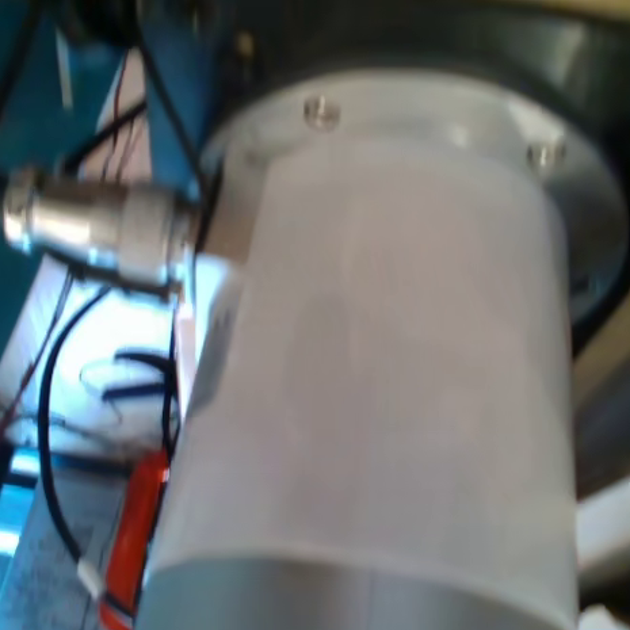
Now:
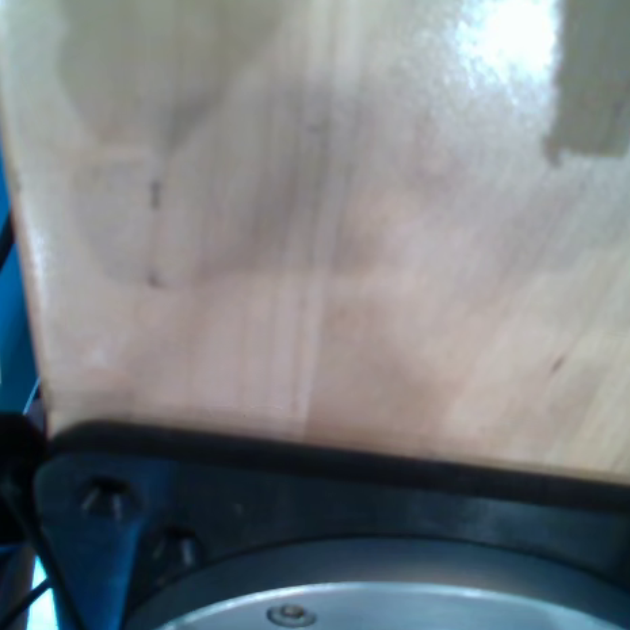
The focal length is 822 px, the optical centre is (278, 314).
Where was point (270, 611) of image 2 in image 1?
[307, 108]
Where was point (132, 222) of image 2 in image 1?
out of view
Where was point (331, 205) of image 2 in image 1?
out of view
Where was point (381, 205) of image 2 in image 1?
out of view
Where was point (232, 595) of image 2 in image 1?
[283, 89]
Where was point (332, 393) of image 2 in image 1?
out of view
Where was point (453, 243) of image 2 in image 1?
out of view
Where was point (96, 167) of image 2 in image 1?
out of view
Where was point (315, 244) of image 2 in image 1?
out of view
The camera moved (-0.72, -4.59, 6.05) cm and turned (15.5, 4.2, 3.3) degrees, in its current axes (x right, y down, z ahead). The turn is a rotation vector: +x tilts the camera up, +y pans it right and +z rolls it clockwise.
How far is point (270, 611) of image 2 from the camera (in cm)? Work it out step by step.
Same point in image 1: (307, 108)
Lens distortion: small
Without the rotation = (307, 108) rotated by (-15.5, -4.2, -3.3) degrees = (241, 335)
Parallax in y = 335 − 611 = -276 px
Pixels from centre = 335 − 314 = 21 px
Depth = (focal length × move down − pixels from centre × move ahead) / parallax = (822 × (-4.59) − 21 × 6.05) / (-276) = (-3772.98 − 127.05) / (-276) = -3900.03 / (-276) = 14.1 cm
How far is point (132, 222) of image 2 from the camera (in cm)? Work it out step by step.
Same point in image 1: out of view, so can't triangulate
Depth by eye ≈ 11.2 cm
